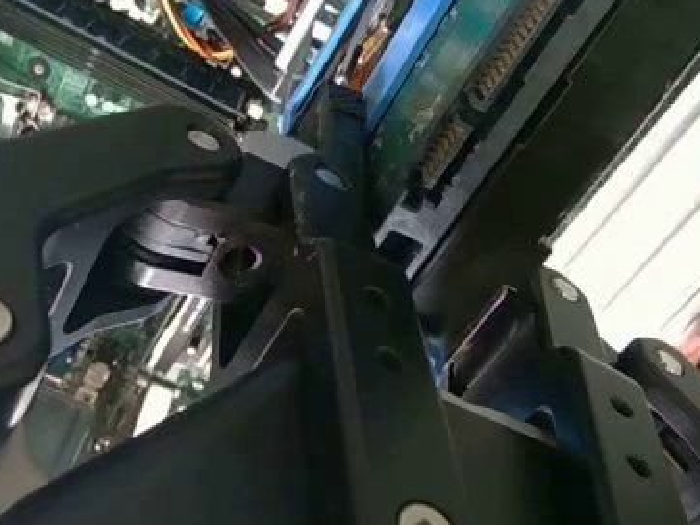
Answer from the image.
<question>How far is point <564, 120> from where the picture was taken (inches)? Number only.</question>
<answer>4.4</answer>
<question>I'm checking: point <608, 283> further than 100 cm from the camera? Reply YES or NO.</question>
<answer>NO</answer>
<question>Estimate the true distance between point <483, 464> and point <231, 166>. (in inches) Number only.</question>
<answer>2.1</answer>
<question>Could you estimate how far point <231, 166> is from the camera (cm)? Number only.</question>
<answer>10.8</answer>
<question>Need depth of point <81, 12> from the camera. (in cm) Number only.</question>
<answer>34.9</answer>
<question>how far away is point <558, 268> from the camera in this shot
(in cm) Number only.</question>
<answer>46.2</answer>
